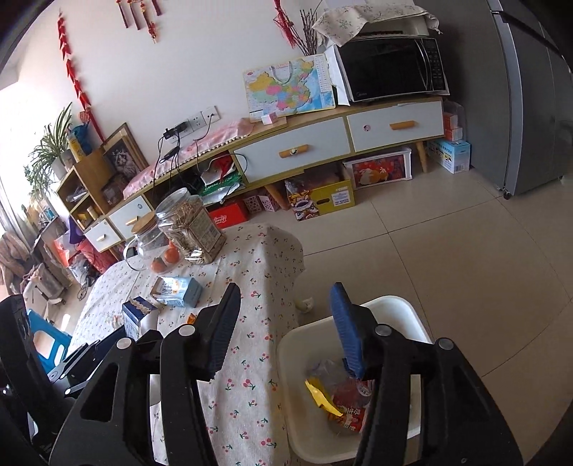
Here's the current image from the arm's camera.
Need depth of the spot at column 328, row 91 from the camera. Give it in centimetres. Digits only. 81.0
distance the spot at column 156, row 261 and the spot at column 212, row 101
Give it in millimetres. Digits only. 882
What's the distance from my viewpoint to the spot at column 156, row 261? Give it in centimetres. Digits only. 46.9
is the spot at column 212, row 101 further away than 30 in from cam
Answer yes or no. yes
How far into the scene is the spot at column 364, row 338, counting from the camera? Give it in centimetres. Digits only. 7.3
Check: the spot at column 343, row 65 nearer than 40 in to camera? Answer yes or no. yes
